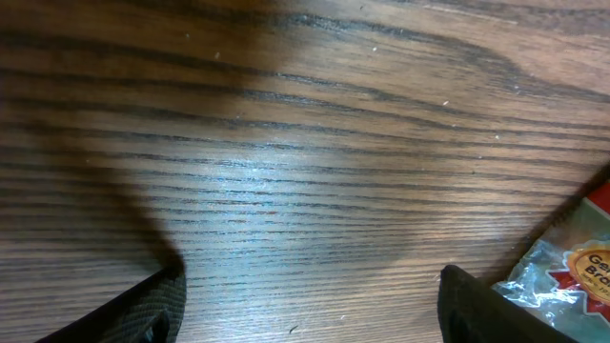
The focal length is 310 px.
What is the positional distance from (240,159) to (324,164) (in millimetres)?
22

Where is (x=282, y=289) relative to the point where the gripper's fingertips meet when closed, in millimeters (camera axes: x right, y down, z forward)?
(-8, 9, 17)

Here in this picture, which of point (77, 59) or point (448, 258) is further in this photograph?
point (448, 258)

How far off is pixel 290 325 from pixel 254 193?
2.90 inches

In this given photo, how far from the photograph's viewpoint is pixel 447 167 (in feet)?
0.30

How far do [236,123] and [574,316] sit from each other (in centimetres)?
14.2

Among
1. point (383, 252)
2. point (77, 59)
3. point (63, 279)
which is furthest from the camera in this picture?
point (383, 252)

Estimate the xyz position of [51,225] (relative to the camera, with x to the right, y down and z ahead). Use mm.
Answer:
(-64, 13, 77)

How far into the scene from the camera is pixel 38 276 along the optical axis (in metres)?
0.09

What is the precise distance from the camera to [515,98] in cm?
8.3

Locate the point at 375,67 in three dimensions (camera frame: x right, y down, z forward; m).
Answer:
(0.016, -0.024, 0.070)

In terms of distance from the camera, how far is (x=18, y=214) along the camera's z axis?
7.4cm

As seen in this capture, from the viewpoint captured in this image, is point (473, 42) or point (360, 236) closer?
point (473, 42)

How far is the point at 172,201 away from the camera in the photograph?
0.08 m

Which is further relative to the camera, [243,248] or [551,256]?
[551,256]

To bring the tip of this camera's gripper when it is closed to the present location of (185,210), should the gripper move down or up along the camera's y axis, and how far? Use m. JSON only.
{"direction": "up", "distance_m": 0.024}

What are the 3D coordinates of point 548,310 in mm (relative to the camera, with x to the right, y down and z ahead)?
(97, 56, 123)

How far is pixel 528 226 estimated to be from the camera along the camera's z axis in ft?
0.40

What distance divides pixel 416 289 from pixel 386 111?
0.292ft

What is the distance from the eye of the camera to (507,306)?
0.225 feet

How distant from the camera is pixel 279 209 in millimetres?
89

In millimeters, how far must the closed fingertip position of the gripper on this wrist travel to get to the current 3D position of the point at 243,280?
23

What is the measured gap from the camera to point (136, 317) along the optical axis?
0.07 meters

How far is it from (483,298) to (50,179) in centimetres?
10.4

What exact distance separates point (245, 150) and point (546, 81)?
0.08 metres

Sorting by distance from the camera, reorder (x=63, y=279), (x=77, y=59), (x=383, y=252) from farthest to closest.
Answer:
(x=383, y=252) > (x=63, y=279) > (x=77, y=59)

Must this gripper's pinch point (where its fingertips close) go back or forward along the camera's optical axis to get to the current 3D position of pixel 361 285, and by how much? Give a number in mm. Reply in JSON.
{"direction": "forward", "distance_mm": 26}
